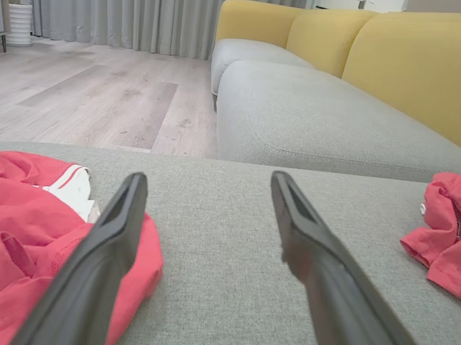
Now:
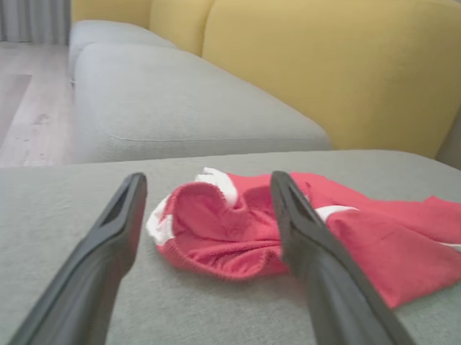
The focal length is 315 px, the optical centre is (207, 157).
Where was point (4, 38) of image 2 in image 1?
[156, 50]
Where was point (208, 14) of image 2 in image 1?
[355, 37]
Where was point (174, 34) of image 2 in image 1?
[314, 55]
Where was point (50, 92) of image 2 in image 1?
[192, 100]
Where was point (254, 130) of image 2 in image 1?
[409, 159]
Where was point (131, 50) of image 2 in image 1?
[276, 69]
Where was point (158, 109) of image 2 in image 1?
[311, 126]
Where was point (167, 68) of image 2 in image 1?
[314, 88]
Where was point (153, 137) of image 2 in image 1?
[306, 151]
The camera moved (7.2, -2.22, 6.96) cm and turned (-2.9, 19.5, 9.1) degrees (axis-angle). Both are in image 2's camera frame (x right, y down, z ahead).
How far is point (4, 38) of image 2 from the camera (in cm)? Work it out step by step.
Match in image 1: (156, 50)
Lens distortion: small
Without the rotation = (156, 50) rotated by (2.9, -19.5, -9.1) degrees = (11, 36)
Parallax in x = 11 - 4 = 7 px, too small to triangulate
Estimated depth ~ 299.3 cm
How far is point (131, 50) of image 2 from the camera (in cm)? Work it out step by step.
Match in image 1: (276, 69)
Lens distortion: small
Without the rotation = (276, 69) rotated by (2.9, -19.5, -9.1) degrees = (152, 51)
Parallax in x = 152 - 131 = 21 px
Pixels from centre = 152 - 207 = -55 px
Depth = (focal length * move right - pixels from centre * move ahead) / parallax = (315 * 7.2 - (-55) * 6.96) / 21 = (2268 - (-382.8)) / 21 = 2650.8 / 21 = 126.2 cm
